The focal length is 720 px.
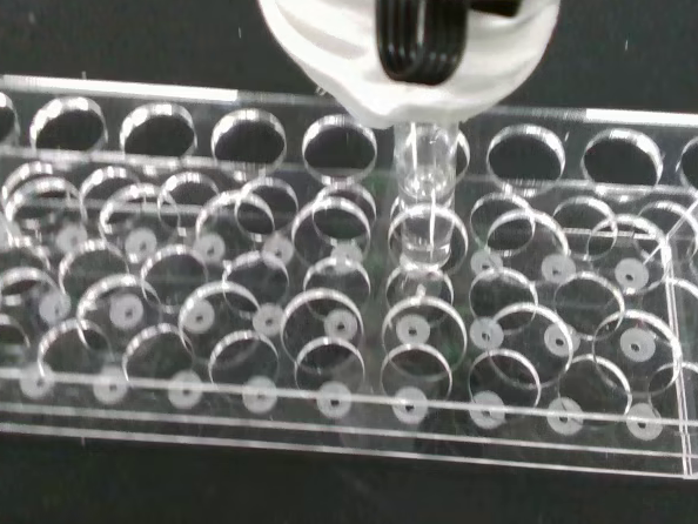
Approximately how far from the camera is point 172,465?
224 millimetres

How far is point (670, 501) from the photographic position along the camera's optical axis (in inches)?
8.65

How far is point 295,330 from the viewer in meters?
0.240

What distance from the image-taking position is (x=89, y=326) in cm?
23.9

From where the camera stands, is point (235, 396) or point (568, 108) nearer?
point (235, 396)

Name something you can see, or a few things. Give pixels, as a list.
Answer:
- test tube (424, 203)
- clear rack (317, 338)

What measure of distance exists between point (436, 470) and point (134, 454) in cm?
9.4

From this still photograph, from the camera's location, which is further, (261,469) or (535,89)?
(535,89)

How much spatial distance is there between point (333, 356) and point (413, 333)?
0.028 metres

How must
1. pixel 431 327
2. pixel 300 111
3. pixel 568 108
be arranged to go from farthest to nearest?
pixel 568 108
pixel 431 327
pixel 300 111

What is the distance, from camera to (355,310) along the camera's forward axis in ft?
0.790

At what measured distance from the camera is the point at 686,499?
0.721ft

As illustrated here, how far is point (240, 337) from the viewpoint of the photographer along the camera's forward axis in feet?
0.780

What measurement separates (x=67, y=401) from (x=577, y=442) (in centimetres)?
16.2

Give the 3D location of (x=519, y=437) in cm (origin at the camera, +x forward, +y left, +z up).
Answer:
(22.6, -5.4, -5.5)

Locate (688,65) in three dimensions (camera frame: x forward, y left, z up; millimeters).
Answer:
(287, -134, 78)

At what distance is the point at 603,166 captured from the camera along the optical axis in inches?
10.44
